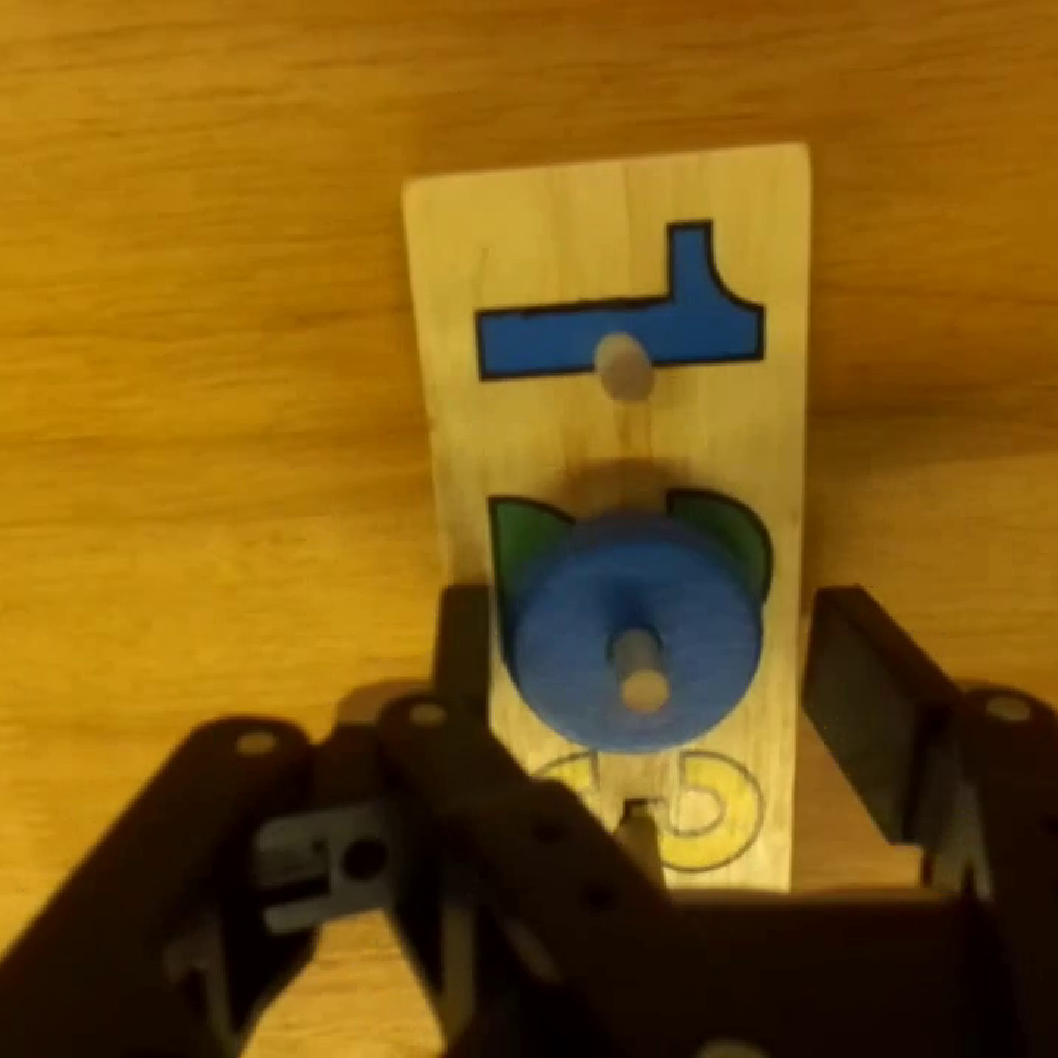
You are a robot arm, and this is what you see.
1. To pick up the blue disc @ column 566, row 632, how wide is it across? Don't use digits.
Thirty-six millimetres
2. Along the viewing direction, how far away is the blue numeral @ column 698, row 324? Don't use digits.
One hundred forty-nine millimetres
3. What's the spatial distance between the blue disc @ column 566, row 632 and the blue numeral @ column 698, row 324? Don't use digits.
Forty-seven millimetres
4. What distance is the wooden board @ column 547, row 443 from the camera at? Don't use digits.
One hundred fifty-six millimetres
